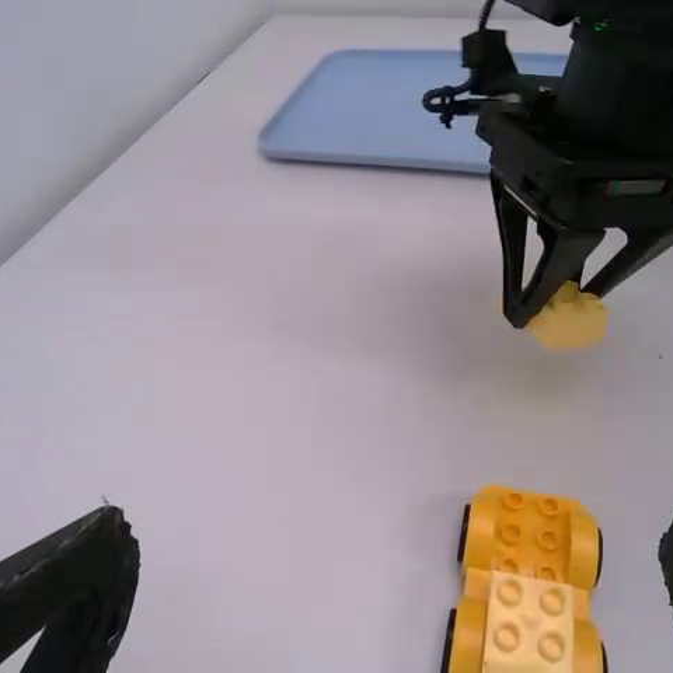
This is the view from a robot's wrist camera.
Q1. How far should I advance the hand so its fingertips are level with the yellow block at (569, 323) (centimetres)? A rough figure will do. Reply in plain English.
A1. The fingertips would come level with the yellow block at (569, 323) after a forward move of 18 cm.

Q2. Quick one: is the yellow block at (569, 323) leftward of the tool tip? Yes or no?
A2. No

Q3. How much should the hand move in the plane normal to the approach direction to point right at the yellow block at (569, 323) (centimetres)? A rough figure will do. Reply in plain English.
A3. To center the yellow block at (569, 323) on the tool axis, the gripper moves 9 cm to the right and 4 cm down.

